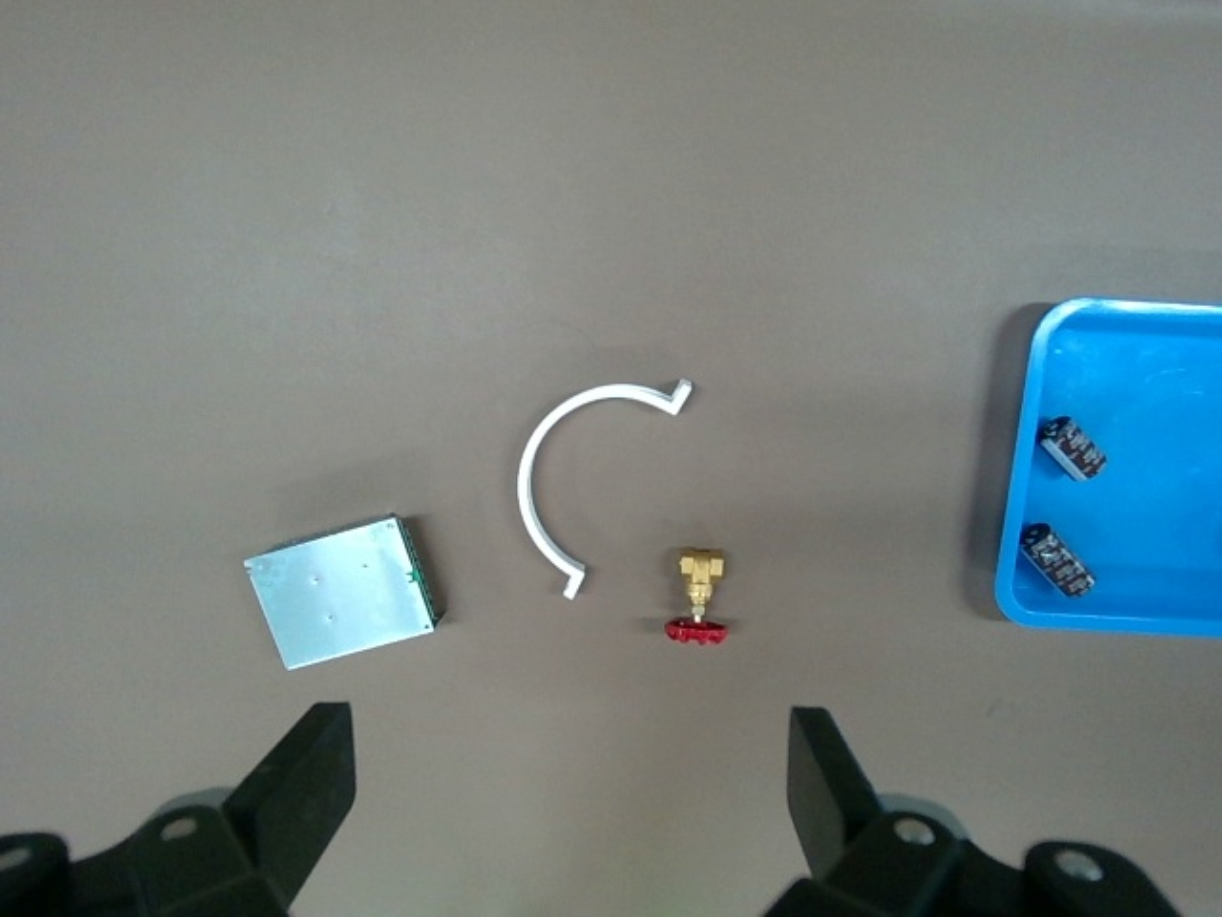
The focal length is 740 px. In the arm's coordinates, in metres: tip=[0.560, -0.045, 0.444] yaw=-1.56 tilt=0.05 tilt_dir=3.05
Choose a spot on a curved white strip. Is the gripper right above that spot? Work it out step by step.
Curved white strip: at (634, 392)
Spot straight below the gripper: (607, 467)
Offset right in the image ≈ 0.023 m
Offset up in the image ≈ 0.061 m
Image right, in the arm's axes = (cos(yaw), sin(yaw)) = (cos(-1.56), sin(-1.56)) = (0.011, -1.000)
Image up, in the arm's axes = (-sin(yaw), cos(yaw)) = (1.000, 0.011)
Move = offset right × image right + offset up × image up = 0.023 × (0.011, -1.000) + 0.061 × (1.000, 0.011) = (0.061, -0.022) m
Goal = tip + move = (0.560, -0.045) + (0.061, -0.022) = (0.621, -0.067) m
Distance to move = √(0.061² + (-0.022)²) = 0.065 m
Lined up (within 0.02 m)? 0.065 ≥ 0.02, so no
